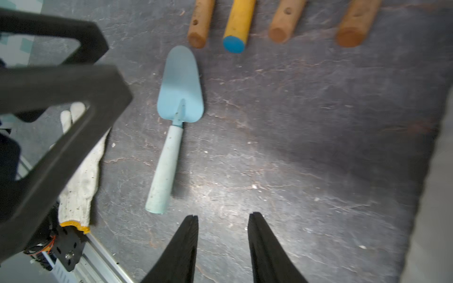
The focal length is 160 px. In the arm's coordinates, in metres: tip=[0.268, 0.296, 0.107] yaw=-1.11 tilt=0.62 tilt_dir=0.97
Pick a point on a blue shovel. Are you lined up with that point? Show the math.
Blue shovel: pixel (180, 100)
Spot straight below the gripper: (251, 189)
Gap right in the picture: about -0.094 m
Gap up in the picture: about 0.105 m
Picture right, in the arm's axes = (cos(yaw), sin(yaw)) = (cos(-1.11), sin(-1.11)) = (0.445, -0.896)
Picture up, in the arm's axes = (-sin(yaw), cos(yaw)) = (0.896, 0.445)
Move = gap right * picture right + gap up * picture up = -0.094 * (0.445, -0.896) + 0.105 * (0.896, 0.445) = (0.052, 0.131) m
New position = tip + move = (0.268, 0.296) + (0.052, 0.131) = (0.320, 0.427) m
Distance to move = sqrt(0.052^2 + 0.131^2) = 0.141 m
Lined up (within 0.02 m)? 0.141 >= 0.02, so no
